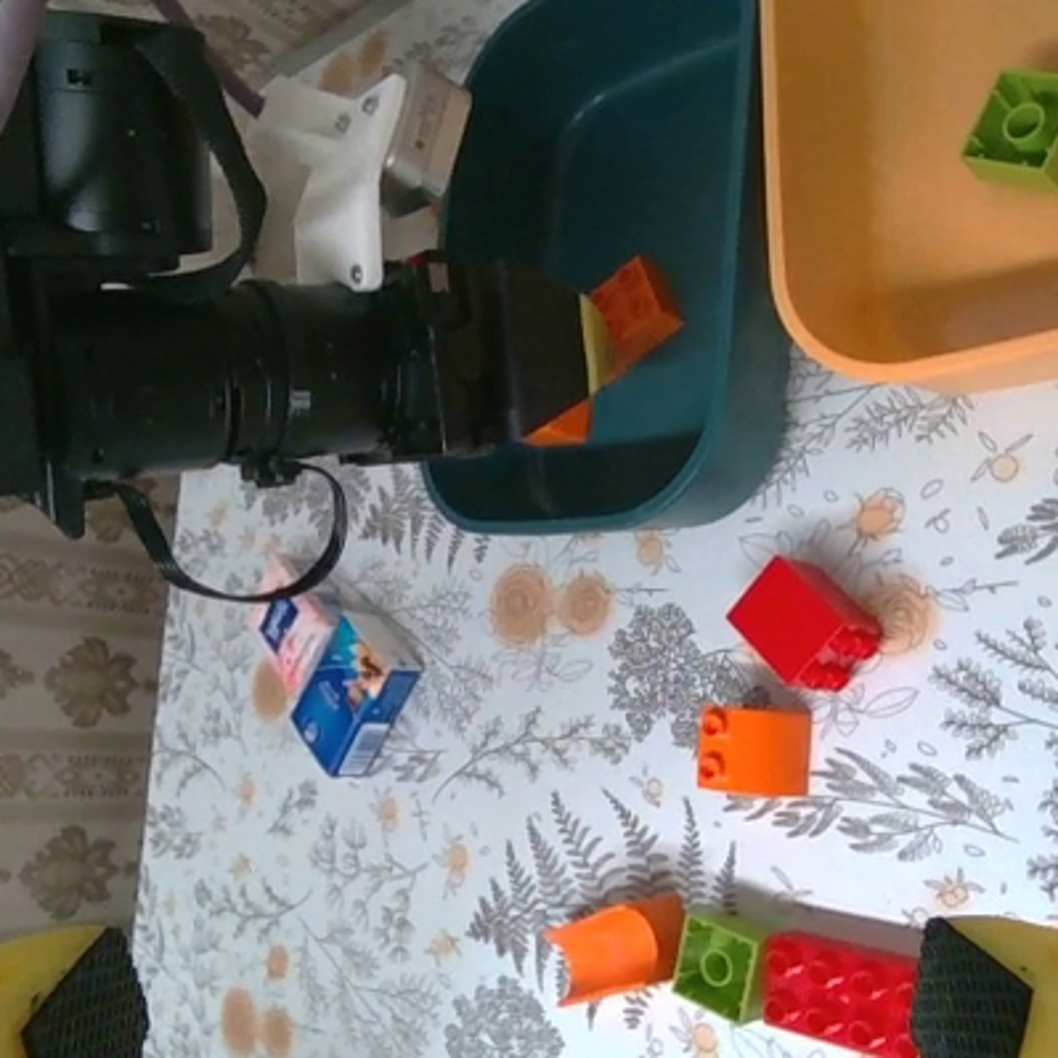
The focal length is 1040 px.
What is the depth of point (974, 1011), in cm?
8.3
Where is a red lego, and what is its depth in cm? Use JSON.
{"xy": [812, 635], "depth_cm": 36.6}
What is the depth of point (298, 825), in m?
0.61
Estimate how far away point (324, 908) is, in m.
0.58
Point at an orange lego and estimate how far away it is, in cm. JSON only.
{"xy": [754, 754], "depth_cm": 38.4}
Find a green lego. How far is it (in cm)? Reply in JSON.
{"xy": [1030, 139], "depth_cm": 33.9}
